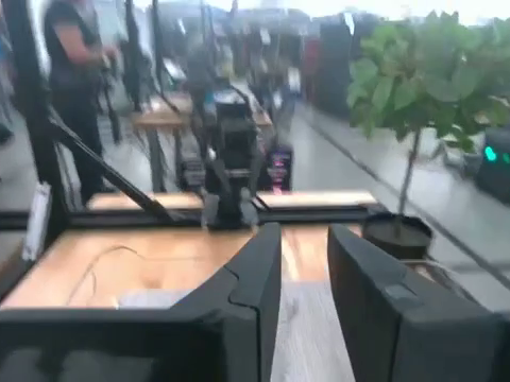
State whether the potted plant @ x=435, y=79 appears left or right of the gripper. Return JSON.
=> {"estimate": "right"}
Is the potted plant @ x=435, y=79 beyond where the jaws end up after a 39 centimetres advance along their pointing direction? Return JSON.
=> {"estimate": false}
